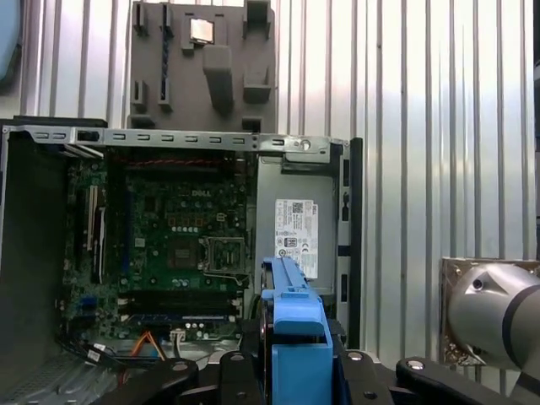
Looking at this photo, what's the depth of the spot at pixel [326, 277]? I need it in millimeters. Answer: Approximately 331 mm
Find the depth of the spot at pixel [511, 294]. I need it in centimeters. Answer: Approximately 42.4 cm
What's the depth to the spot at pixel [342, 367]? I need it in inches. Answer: Approximately 4.2 in
